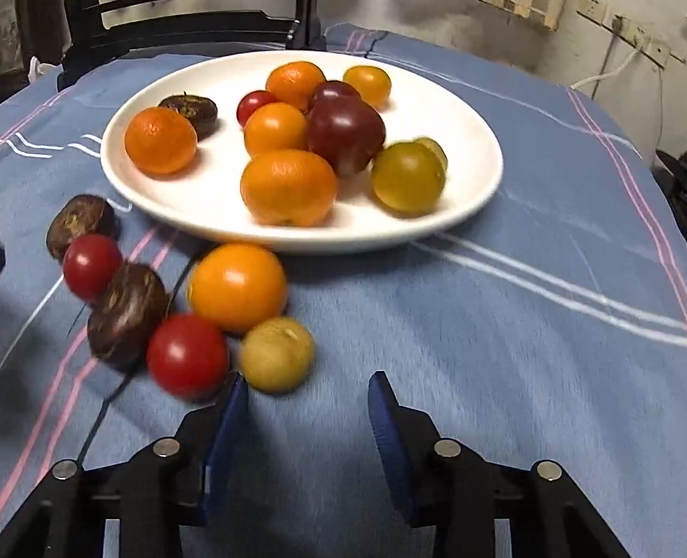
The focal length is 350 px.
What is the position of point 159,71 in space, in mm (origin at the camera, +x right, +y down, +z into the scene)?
(-208, -249, 323)

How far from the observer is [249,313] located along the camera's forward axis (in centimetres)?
12.1

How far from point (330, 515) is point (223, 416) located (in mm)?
52

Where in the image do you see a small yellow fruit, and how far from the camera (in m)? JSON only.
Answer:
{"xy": [276, 355], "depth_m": 0.112}

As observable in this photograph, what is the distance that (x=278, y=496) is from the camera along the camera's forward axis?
0.100m

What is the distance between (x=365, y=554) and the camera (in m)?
0.090

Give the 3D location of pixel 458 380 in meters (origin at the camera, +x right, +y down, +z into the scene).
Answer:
(0.047, 0.041, 0.134)

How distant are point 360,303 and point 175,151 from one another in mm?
129

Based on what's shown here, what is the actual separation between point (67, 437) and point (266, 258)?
0.109 metres

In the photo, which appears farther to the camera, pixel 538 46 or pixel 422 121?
pixel 538 46

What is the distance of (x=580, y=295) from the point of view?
0.173 m

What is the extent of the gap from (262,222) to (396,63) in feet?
1.109

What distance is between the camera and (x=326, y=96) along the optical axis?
0.674 feet

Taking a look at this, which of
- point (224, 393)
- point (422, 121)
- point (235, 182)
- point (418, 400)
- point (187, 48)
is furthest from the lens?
point (187, 48)

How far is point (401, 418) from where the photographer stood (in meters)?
0.087

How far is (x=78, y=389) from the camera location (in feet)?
0.357

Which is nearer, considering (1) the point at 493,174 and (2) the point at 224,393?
(2) the point at 224,393

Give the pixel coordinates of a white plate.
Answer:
(204, 211)

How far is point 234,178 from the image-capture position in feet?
0.627
